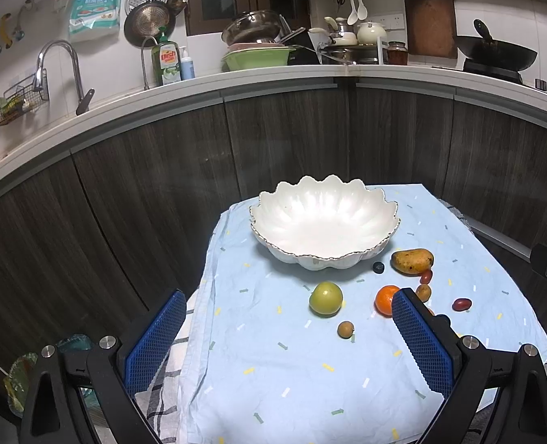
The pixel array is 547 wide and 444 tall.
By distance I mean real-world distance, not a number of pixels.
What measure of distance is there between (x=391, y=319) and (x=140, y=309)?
0.693 meters

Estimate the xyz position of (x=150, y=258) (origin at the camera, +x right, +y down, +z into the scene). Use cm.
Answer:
(-34.0, 10.0, 62.7)

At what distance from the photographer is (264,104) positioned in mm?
620

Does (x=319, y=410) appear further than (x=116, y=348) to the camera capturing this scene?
Yes

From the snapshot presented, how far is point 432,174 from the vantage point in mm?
599

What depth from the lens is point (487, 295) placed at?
284 mm

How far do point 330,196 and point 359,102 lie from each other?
1.319 ft

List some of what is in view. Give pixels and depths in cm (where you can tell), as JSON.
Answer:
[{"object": "yellow mango", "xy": [412, 260], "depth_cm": 35.9}, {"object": "green apple", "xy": [325, 298], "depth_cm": 31.9}, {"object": "white scalloped bowl", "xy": [324, 223], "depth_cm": 52.3}, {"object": "light blue cloth", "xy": [292, 369], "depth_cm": 27.1}, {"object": "sink tap", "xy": [77, 72]}]

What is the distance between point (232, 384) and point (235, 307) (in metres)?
0.130

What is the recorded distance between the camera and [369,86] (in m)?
0.658

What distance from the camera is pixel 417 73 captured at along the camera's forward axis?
1.590ft

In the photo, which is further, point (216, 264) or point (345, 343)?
point (216, 264)

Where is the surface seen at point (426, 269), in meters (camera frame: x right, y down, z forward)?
(0.251, 0.081, 0.352)

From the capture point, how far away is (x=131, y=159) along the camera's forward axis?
19.71 inches

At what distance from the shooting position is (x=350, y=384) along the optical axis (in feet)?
0.785

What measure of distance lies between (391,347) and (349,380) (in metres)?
0.072

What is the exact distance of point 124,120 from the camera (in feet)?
1.482

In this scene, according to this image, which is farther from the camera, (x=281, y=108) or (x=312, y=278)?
(x=281, y=108)
